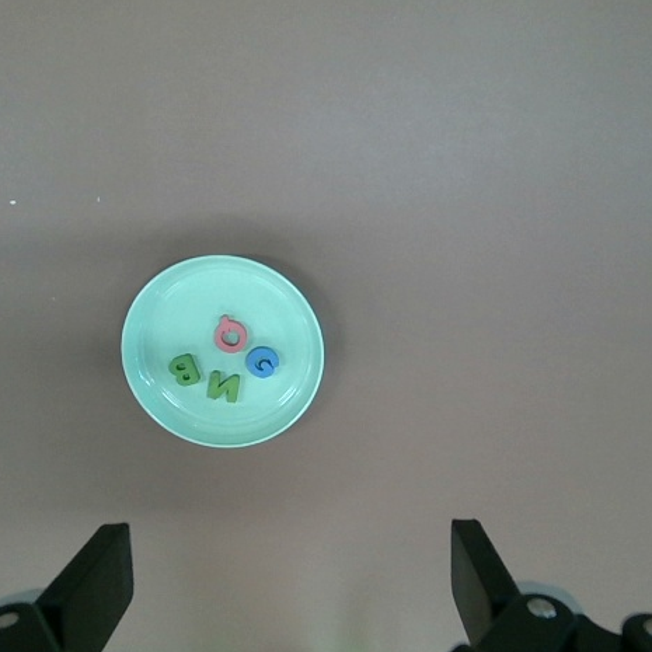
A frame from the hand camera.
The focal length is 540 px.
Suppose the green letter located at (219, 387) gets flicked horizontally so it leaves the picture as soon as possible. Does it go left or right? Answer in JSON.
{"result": "left"}
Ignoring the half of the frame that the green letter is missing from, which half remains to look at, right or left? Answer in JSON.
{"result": "left"}
